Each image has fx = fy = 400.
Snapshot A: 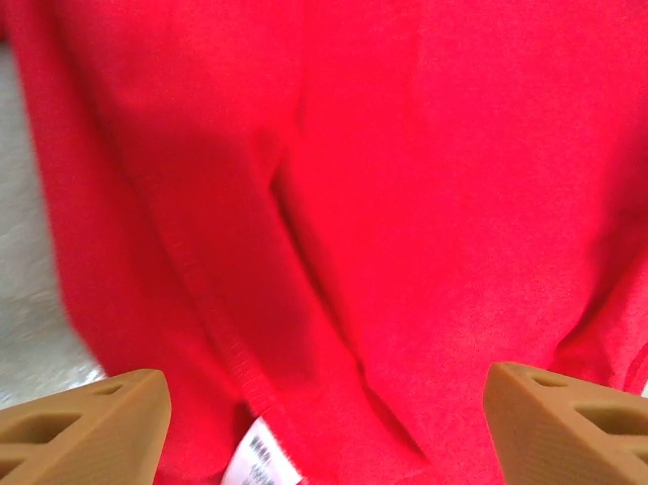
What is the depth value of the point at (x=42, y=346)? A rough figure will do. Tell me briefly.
The point at (x=42, y=346) sits 0.11 m from the camera.

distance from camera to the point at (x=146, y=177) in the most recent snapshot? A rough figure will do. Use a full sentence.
The camera sees the point at (x=146, y=177) in the most recent snapshot at a depth of 0.11 m.

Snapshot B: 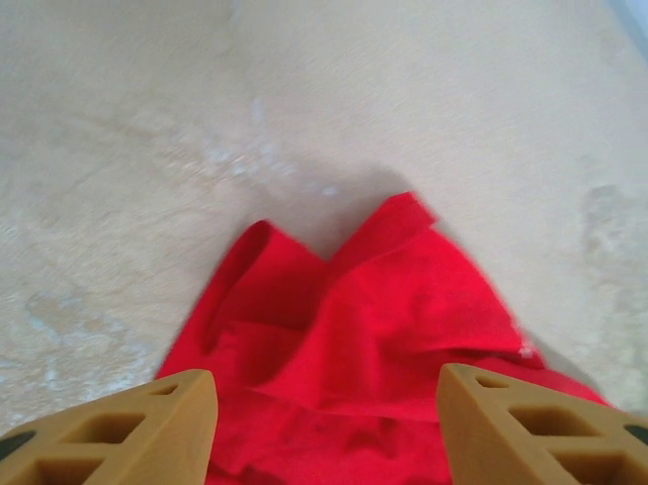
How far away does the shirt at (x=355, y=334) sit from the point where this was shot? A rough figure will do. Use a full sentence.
Seen from the camera, the shirt at (x=355, y=334) lies at a depth of 0.17 m.

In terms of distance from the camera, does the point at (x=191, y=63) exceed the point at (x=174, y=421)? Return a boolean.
true

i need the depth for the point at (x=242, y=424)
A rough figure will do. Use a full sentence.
From where the picture was taken, the point at (x=242, y=424) is about 0.17 m away.

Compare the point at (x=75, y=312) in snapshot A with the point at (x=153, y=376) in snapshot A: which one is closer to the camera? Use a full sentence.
In the depth comparison of the point at (x=75, y=312) in snapshot A and the point at (x=153, y=376) in snapshot A, the closer one is the point at (x=153, y=376) in snapshot A.

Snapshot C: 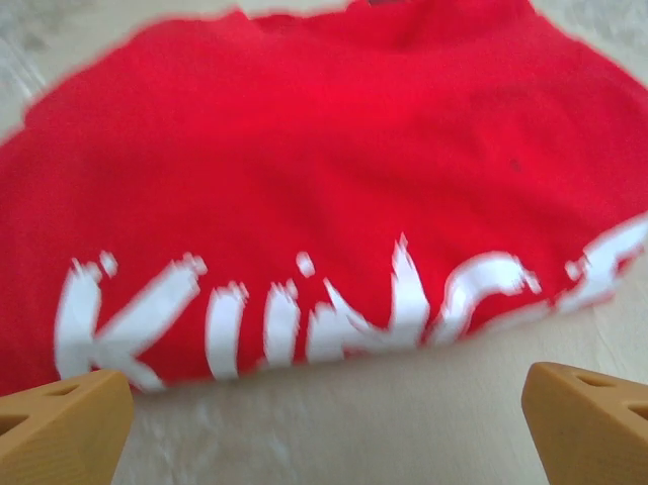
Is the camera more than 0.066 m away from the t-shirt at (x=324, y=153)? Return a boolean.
true

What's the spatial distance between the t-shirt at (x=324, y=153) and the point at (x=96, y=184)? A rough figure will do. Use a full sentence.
The real-world distance between the t-shirt at (x=324, y=153) and the point at (x=96, y=184) is approximately 0.07 m.

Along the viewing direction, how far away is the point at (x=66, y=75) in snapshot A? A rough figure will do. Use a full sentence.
Relative to the camera, the point at (x=66, y=75) in snapshot A sits at a depth of 0.10 m.

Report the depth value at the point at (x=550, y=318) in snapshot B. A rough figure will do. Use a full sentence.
Along the camera's viewing axis, the point at (x=550, y=318) in snapshot B is 0.29 m out.

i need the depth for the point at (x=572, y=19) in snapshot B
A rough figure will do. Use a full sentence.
Along the camera's viewing axis, the point at (x=572, y=19) in snapshot B is 0.28 m out.

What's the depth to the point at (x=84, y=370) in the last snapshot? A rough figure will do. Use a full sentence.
The point at (x=84, y=370) in the last snapshot lies at roughly 0.11 m from the camera.

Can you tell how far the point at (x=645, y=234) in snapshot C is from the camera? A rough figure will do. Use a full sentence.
Relative to the camera, the point at (x=645, y=234) in snapshot C sits at a depth of 0.13 m.

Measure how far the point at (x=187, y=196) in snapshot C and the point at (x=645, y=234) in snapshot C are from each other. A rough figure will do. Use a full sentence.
The segment joining the point at (x=187, y=196) in snapshot C and the point at (x=645, y=234) in snapshot C has a length of 0.15 m.

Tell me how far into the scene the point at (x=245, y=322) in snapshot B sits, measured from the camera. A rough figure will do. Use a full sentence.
The depth of the point at (x=245, y=322) in snapshot B is 0.16 m.

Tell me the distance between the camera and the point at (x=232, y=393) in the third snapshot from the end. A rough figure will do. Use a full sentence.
The point at (x=232, y=393) in the third snapshot from the end is at a depth of 0.13 m.

